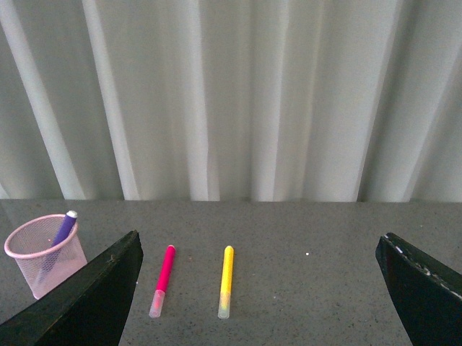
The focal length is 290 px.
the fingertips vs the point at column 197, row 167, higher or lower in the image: lower
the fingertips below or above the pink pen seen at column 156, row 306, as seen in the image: above
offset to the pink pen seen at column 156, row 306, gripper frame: 4.5 inches to the left, 11.5 inches down, 7.2 inches forward
